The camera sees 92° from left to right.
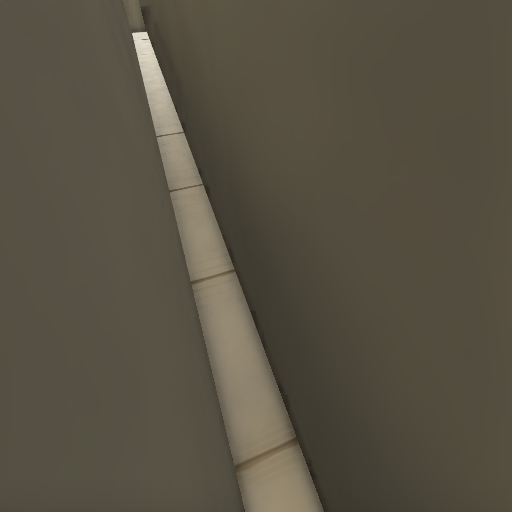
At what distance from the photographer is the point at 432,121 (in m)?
0.07

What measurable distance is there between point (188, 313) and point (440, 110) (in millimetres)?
353

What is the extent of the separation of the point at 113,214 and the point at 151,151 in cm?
46.3

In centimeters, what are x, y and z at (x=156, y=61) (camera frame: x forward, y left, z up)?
(153.1, 61.7, 120.5)

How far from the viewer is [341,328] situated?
15.4cm

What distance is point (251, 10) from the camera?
0.503ft

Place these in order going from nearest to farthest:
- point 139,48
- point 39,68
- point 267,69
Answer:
point 39,68, point 267,69, point 139,48

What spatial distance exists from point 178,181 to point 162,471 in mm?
828

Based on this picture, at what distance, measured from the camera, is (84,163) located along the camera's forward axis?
0.12 meters

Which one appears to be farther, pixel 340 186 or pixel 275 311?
pixel 275 311

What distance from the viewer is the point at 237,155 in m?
0.28

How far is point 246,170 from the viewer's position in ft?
0.87

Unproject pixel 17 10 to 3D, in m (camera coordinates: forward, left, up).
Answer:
(0.092, 0.089, 0.091)

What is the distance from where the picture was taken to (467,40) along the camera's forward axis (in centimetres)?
5.6

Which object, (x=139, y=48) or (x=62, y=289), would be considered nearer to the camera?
(x=62, y=289)

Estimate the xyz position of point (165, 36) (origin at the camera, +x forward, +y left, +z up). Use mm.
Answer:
(683, 250, 607)

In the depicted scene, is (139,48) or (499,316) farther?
(139,48)

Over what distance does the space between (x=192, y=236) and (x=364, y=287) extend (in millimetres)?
611

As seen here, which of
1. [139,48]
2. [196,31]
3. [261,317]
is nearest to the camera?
[196,31]

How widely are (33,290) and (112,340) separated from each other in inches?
1.62

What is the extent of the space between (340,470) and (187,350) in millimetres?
187

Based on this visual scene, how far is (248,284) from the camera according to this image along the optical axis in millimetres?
468

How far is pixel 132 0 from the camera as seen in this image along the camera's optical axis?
5.875 ft
